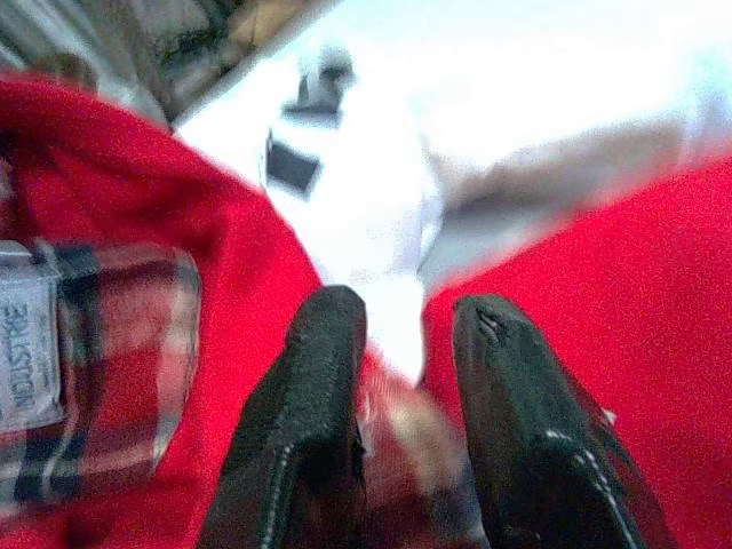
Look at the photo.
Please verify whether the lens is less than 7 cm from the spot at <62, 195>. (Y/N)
N.
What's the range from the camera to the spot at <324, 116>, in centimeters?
20.7
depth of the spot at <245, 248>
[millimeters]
132
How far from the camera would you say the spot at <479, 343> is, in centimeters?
8.2
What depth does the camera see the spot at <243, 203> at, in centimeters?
13.9
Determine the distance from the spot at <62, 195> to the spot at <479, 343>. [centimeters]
14.3
